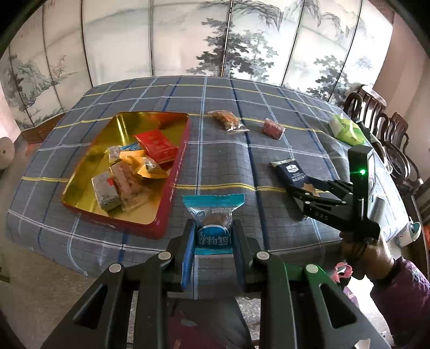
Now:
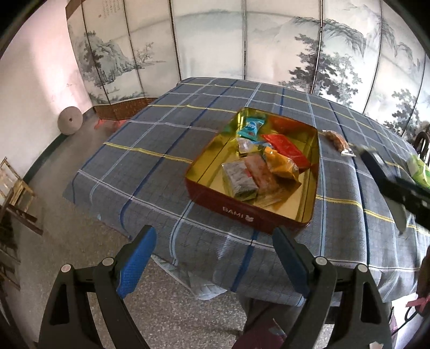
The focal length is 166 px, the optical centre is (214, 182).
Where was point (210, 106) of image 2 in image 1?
[100, 117]
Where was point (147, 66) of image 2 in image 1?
[62, 80]
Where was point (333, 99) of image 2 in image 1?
[246, 76]
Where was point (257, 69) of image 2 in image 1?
[164, 61]
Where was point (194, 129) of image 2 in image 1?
[82, 146]
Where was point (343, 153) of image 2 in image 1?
[230, 131]
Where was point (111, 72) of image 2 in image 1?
[31, 94]
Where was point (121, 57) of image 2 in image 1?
[39, 76]
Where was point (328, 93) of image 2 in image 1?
[240, 71]
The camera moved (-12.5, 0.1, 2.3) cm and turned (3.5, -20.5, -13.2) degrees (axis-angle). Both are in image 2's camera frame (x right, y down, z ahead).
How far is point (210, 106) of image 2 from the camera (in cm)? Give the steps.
In image 1: (100, 117)
Lens distortion: too large to triangulate
Depth ≈ 46.0 cm
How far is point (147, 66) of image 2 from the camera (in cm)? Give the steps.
In image 1: (62, 80)
Lens distortion: too large to triangulate
Depth ≈ 111.2 cm
